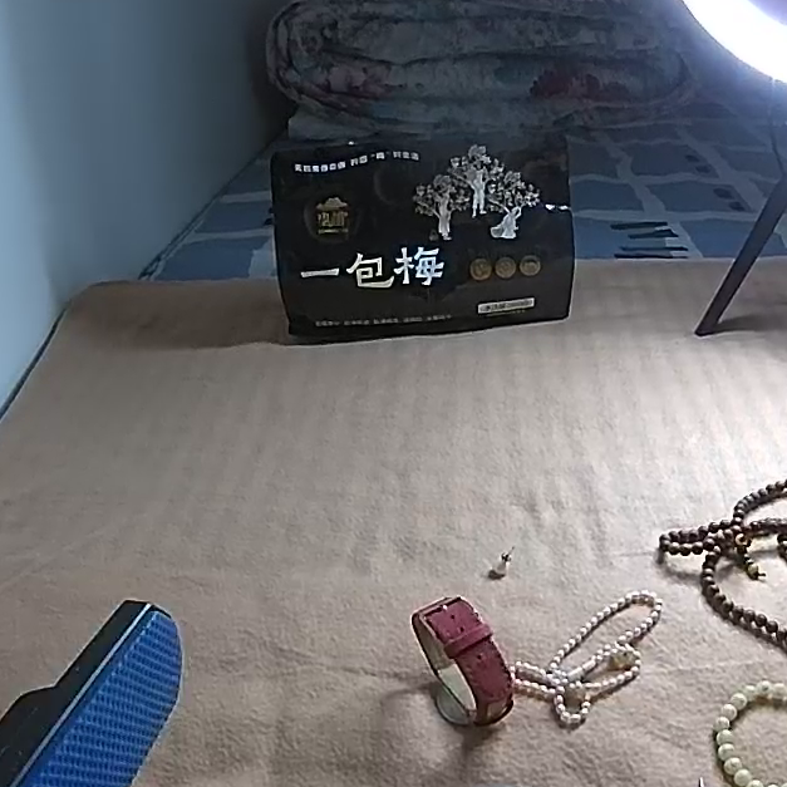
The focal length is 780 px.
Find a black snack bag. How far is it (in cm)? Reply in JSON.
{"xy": [422, 242], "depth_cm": 59.2}
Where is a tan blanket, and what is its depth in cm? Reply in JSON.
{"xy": [242, 481], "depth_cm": 46.6}
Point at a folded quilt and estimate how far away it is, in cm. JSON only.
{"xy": [481, 33], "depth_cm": 114.2}
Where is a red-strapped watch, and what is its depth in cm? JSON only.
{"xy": [465, 660], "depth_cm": 29.6}
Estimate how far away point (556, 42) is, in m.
1.155
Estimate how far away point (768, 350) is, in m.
0.590
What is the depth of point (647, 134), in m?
1.194
